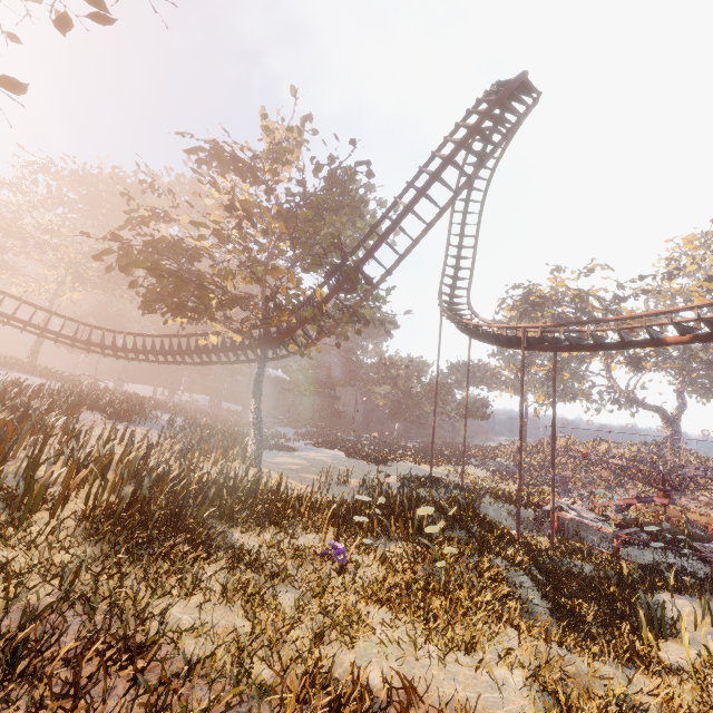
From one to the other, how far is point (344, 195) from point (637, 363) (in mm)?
41505

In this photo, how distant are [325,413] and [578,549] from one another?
65.4m

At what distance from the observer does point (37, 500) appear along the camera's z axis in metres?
6.50

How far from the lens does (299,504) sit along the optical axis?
13094 mm

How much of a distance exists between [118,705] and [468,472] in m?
32.6

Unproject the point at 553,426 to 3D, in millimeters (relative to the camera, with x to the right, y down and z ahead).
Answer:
(9084, 3217, 16469)

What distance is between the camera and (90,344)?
26.9 m

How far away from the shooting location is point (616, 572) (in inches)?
520

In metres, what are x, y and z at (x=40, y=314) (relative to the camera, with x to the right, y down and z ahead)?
(-56.09, -7.42, 63.31)

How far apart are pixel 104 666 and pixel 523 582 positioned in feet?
32.6

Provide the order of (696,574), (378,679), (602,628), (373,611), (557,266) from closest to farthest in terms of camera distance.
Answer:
(378,679)
(373,611)
(602,628)
(696,574)
(557,266)

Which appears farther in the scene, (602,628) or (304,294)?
(304,294)

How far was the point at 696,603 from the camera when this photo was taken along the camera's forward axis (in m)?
11.7

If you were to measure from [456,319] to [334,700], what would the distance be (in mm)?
19991

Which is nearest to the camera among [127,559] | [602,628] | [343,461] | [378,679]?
[378,679]

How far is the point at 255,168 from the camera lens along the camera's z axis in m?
18.2

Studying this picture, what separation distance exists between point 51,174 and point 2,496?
4577 centimetres

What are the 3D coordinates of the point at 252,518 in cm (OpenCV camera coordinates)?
(-313, 488, 1073)

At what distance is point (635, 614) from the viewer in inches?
431

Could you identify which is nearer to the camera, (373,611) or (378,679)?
(378,679)

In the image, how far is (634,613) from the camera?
10836mm

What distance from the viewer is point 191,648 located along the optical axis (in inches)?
173

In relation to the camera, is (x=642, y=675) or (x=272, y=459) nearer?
(x=642, y=675)
